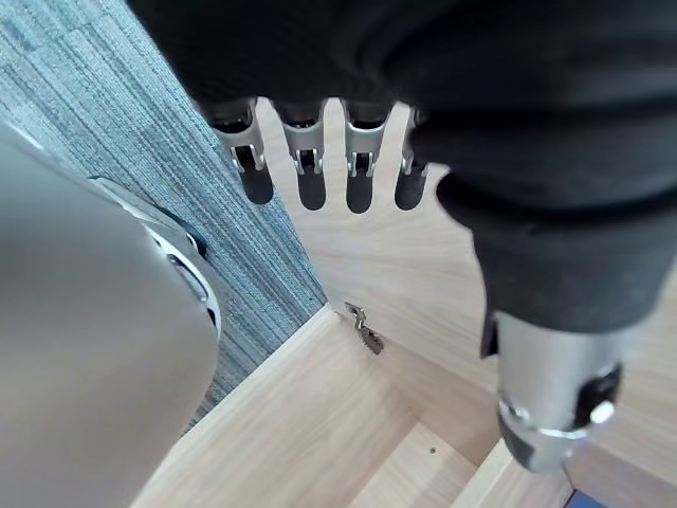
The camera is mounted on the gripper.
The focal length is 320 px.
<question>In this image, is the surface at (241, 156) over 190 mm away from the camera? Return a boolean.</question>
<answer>false</answer>
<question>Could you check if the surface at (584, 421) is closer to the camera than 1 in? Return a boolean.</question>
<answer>false</answer>
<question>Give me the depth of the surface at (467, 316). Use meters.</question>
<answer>0.292 m</answer>
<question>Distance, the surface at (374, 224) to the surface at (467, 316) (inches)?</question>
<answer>5.1 in</answer>
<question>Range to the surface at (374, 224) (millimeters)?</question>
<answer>342 mm</answer>
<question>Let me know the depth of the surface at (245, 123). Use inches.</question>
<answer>4.0 in</answer>
